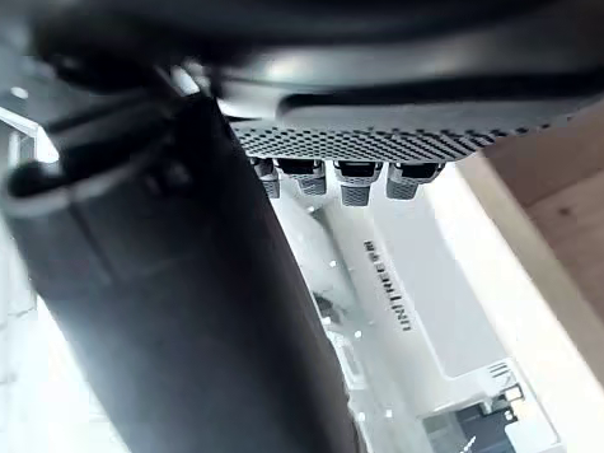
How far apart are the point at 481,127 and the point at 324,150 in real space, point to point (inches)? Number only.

1.3

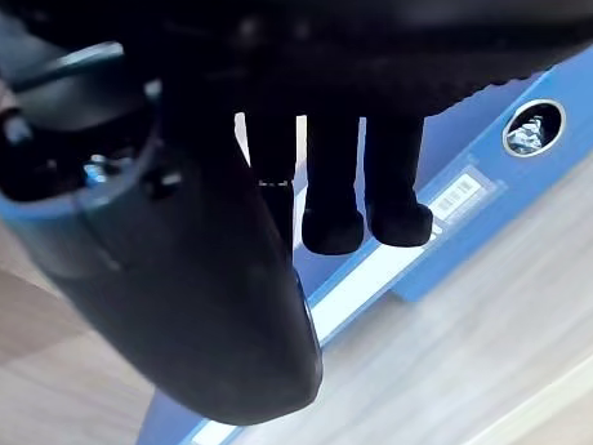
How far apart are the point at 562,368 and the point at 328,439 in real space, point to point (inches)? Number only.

6.0

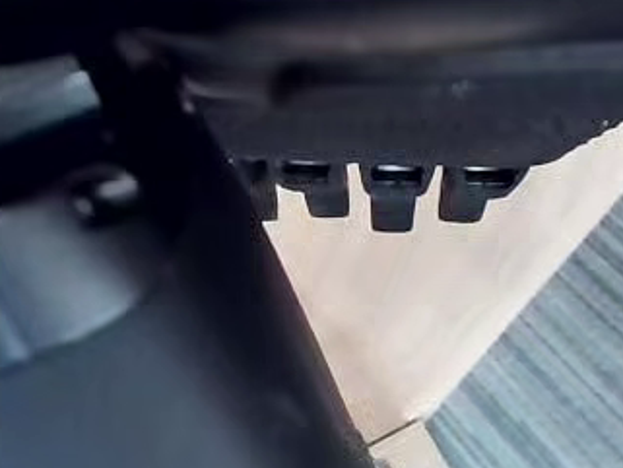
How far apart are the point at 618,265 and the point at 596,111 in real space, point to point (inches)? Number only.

24.4

